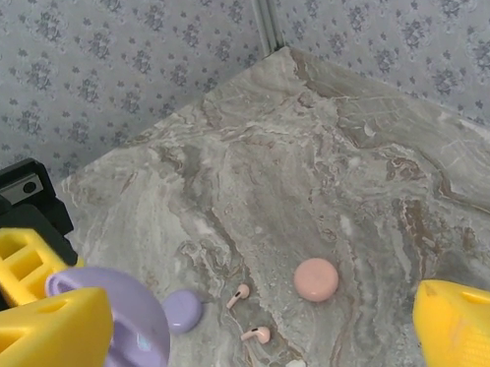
What's the distance to the earbuds @ (x=238, y=294) from the camera position? Roughly is fine. Reply in plain English. (Use skip if it's out of view.)
=> Depth: 443 mm.
Locate the worktop with one point. (Use skip if it's out of view.)
=> (x=365, y=167)
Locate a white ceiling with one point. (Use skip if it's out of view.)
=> skip
